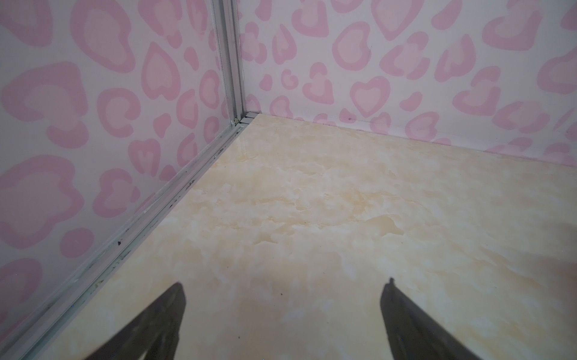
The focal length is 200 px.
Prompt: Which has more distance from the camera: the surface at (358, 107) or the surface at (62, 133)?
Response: surface at (358, 107)

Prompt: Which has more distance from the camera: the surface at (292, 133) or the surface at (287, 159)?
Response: surface at (292, 133)

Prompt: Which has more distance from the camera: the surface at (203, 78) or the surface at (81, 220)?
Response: surface at (203, 78)

